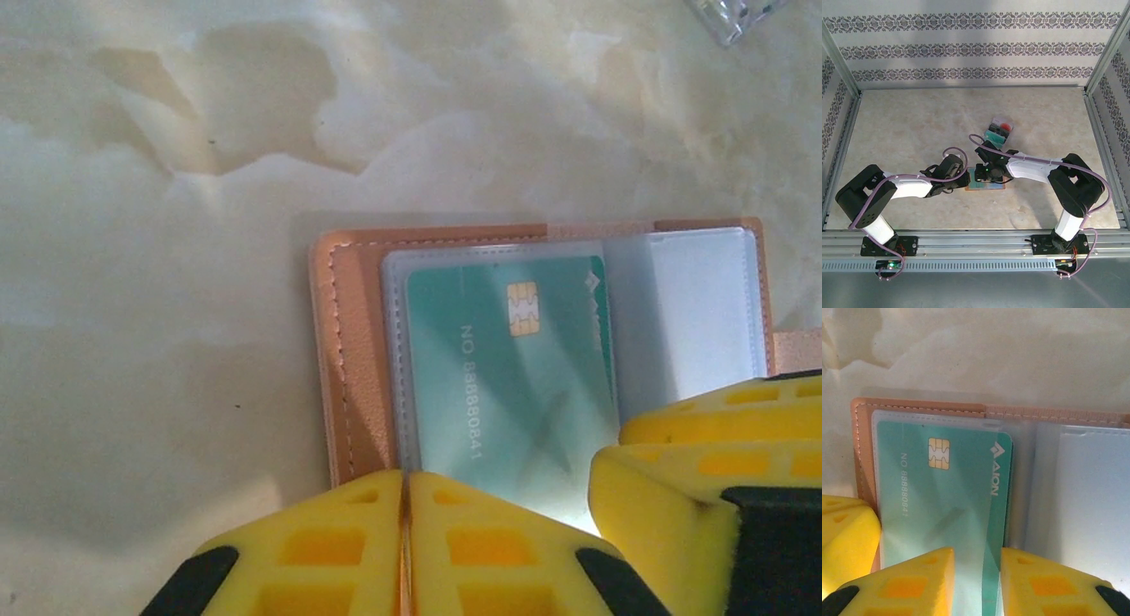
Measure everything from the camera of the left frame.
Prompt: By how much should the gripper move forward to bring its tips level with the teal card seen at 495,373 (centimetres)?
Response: Looks like 1.8 cm.

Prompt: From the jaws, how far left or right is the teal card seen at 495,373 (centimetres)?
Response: Just about 1.8 cm to the right.

